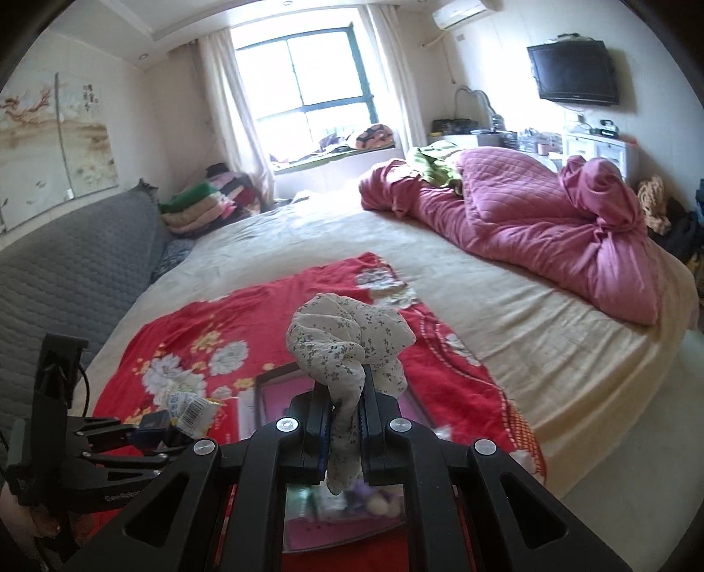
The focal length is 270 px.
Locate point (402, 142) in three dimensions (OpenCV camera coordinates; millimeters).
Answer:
(620, -1775, 2627)

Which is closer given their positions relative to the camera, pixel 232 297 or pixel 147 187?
pixel 232 297

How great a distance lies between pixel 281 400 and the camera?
0.419 metres

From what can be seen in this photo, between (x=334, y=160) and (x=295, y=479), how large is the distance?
3.121 m

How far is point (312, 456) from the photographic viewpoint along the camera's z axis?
0.227 ft

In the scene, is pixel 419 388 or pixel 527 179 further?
pixel 527 179

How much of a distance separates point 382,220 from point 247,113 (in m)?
2.161

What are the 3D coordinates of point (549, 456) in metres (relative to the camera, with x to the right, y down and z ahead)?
(0.257, 0.197, 0.231)

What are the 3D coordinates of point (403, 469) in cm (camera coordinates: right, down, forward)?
(1.5, 4.6, 6.3)

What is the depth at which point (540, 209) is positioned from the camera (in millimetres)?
583

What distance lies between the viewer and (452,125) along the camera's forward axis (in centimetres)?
252.6

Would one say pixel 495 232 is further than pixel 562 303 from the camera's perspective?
Yes

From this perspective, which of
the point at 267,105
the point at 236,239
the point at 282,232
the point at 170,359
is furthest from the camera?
the point at 267,105

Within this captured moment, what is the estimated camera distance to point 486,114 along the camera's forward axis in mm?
2574

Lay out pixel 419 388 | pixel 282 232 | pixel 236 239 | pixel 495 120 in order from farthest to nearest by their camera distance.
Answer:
pixel 495 120 → pixel 236 239 → pixel 282 232 → pixel 419 388

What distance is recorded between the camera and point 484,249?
640mm

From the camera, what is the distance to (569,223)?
20.81 inches

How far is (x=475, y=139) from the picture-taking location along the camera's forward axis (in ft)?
6.518

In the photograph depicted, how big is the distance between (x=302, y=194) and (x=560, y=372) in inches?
108.38

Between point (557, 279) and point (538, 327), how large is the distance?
16.3 centimetres

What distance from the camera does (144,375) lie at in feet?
1.818

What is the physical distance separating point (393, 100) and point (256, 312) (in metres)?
2.833

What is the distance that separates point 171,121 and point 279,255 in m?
2.641
